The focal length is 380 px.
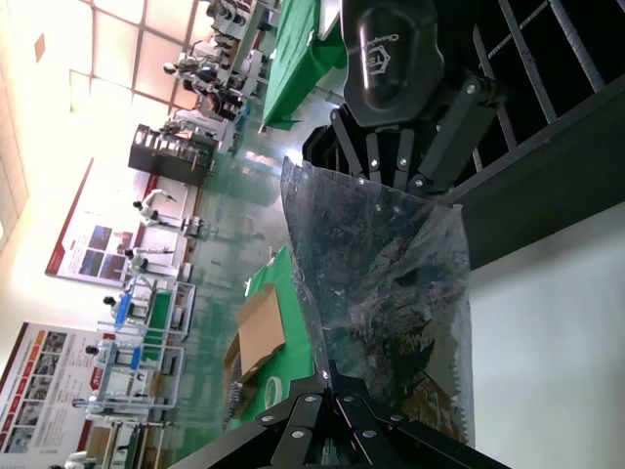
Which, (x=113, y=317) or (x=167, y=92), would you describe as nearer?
(x=113, y=317)

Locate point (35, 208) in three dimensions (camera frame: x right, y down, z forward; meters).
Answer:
(-5.167, -0.453, 7.145)

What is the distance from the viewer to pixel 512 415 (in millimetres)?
426

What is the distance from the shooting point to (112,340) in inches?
237.05

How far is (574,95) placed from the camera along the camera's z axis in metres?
0.38

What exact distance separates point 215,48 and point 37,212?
4.74m

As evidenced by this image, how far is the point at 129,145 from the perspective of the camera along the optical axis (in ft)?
26.57

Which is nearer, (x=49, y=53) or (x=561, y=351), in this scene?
(x=561, y=351)

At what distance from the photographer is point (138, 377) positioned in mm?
6162

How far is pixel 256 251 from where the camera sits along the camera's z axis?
165.00 inches

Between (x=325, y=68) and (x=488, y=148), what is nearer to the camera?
(x=488, y=148)

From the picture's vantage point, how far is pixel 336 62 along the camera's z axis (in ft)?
5.35

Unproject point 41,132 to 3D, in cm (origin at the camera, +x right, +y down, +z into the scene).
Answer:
(-491.8, -183.7, 694.6)

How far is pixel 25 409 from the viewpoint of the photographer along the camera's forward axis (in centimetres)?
610.6

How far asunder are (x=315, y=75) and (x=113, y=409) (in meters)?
6.13

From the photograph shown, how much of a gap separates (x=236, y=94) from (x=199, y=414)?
4633mm

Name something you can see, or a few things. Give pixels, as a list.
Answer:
- bag (380, 294)

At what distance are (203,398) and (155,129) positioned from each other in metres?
5.83
